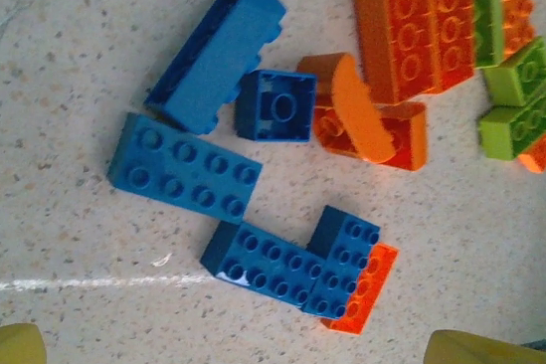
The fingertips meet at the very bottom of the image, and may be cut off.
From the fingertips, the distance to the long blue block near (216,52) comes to 0.109 meters.
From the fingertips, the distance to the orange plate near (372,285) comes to 0.189 meters.
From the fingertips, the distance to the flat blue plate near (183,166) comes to 0.093 meters.
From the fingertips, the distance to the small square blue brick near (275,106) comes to 0.126 meters.
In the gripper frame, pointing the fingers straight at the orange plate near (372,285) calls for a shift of 0.092 meters right and 0.091 meters down.
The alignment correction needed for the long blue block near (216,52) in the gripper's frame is 0.007 meters left and 0.058 meters up.
